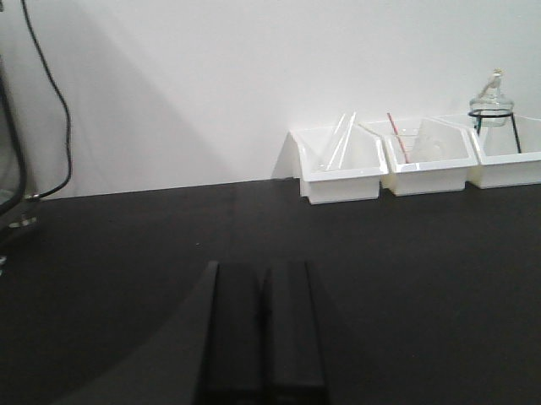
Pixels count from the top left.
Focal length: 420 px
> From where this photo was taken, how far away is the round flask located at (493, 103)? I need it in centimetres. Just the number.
79.9
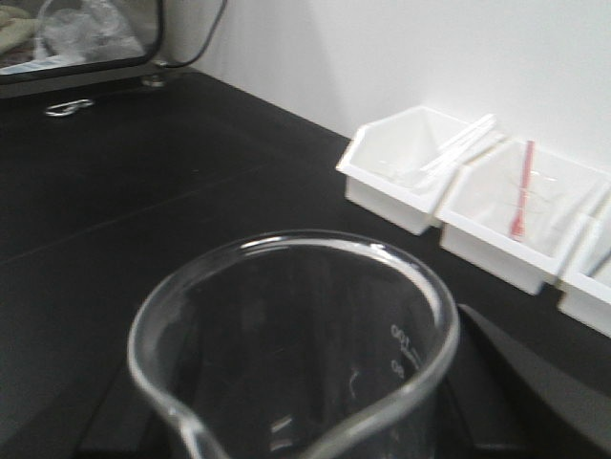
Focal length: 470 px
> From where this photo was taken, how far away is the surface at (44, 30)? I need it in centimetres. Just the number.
82.4
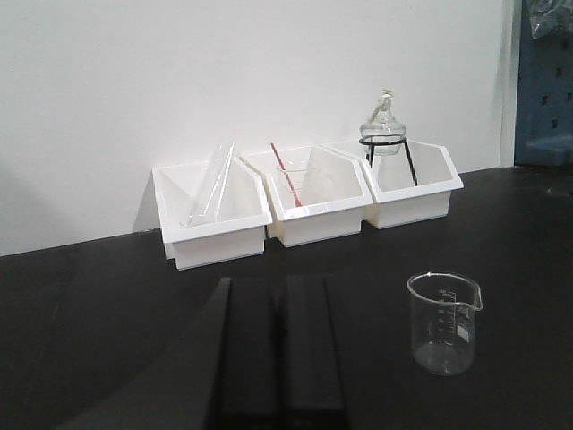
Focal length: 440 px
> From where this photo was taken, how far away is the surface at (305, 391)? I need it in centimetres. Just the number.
7.6
